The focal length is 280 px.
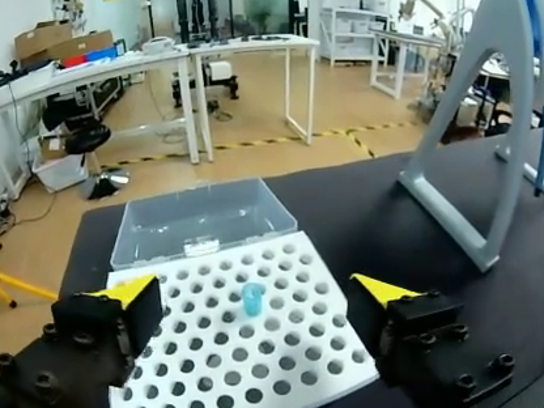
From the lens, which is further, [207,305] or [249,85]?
[249,85]

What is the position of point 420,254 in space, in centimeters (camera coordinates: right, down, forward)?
(14.5, 5.2, 24.3)

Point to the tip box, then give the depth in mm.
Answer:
(215,374), 108 mm

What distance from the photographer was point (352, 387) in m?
0.11

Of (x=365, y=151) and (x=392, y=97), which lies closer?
(x=365, y=151)

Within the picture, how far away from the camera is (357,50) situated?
398.8 cm

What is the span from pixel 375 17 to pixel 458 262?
508.0 centimetres

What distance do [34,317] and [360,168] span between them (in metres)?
1.40

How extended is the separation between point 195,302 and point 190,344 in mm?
24

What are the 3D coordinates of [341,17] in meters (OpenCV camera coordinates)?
(1.191, -2.959, 3.649)

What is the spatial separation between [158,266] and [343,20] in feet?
15.65

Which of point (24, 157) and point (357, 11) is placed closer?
point (24, 157)

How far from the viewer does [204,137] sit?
189.1 centimetres

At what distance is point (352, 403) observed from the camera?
0.479 ft

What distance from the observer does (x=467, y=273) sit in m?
0.22

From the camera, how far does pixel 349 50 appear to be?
396.1 cm

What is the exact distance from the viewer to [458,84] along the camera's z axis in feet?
0.68

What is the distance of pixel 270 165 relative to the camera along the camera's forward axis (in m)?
1.77
